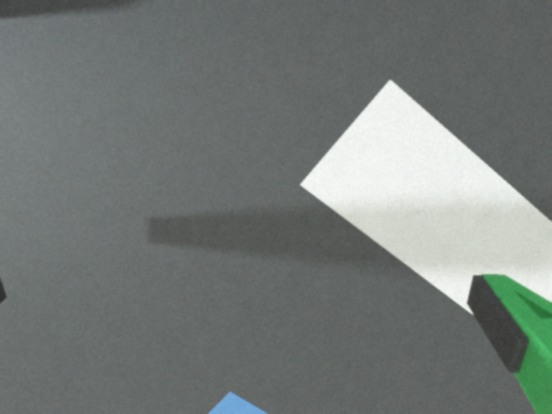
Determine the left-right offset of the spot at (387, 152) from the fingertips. 3.4 centimeters right.
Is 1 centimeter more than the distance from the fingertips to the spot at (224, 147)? Nope.
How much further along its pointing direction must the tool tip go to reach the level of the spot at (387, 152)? 2.4 centimeters.
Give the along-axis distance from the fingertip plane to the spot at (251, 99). 2.5 centimeters.
